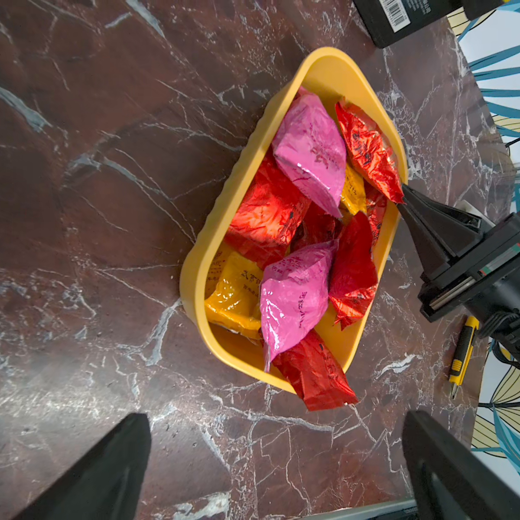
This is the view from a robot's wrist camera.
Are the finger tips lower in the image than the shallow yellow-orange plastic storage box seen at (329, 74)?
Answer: yes
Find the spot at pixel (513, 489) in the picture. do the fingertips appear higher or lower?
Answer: higher
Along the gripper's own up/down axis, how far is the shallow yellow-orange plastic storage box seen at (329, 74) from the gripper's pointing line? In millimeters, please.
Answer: 107 up
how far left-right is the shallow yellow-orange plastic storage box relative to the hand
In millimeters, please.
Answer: 47 right
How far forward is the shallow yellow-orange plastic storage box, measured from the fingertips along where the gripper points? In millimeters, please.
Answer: 223
